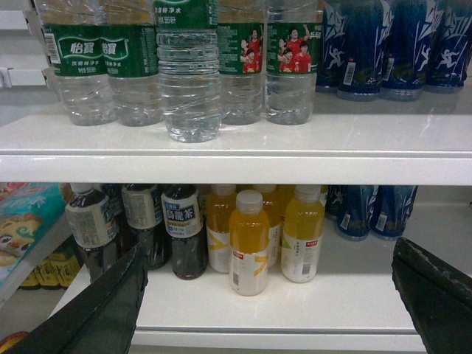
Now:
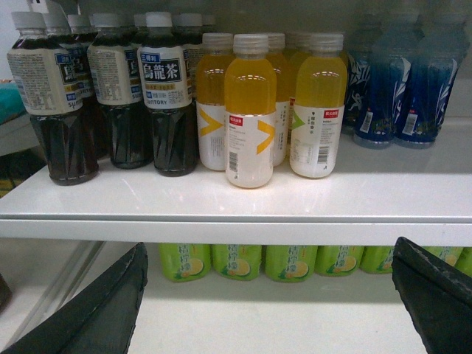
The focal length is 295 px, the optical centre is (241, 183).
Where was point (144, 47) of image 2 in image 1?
[167, 197]
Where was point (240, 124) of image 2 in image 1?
[241, 258]
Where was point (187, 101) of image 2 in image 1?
[199, 228]
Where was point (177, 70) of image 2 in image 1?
[192, 212]
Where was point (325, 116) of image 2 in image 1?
[307, 245]
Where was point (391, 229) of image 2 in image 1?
[356, 339]
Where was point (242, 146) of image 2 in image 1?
[242, 271]
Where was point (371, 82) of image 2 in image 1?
[349, 191]
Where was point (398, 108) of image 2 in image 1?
[372, 211]
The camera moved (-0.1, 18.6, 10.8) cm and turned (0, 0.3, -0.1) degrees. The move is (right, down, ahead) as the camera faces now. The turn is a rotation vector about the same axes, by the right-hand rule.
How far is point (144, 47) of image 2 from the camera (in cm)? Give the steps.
Match in image 1: (167, 197)
Lens distortion: small
Corrected for the turn = (167, 197) rotated by (0, -0.3, 0.1) degrees = (165, 197)
Disparity in y = 197 - 47 = 150 px
Pixels from centre = 197 - 183 = 14 px
Depth = (focal length * move down - pixels from centre * move ahead) / disparity = (295 * 18.6 - 14 * 10.8) / 150 = (5487 - 151.2) / 150 = 5335.8 / 150 = 35.6 cm
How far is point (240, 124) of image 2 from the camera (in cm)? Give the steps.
Match in image 1: (241, 258)
Lens distortion: small
Corrected for the turn = (241, 258) rotated by (0, -0.3, 0.1) degrees = (239, 258)
Disparity in y = 258 - 124 = 134 px
Pixels from centre = 258 - 183 = 75 px
Depth = (focal length * move down - pixels from centre * move ahead) / disparity = (295 * 18.6 - 75 * 10.8) / 134 = (5487 - 810) / 134 = 4677 / 134 = 34.9 cm
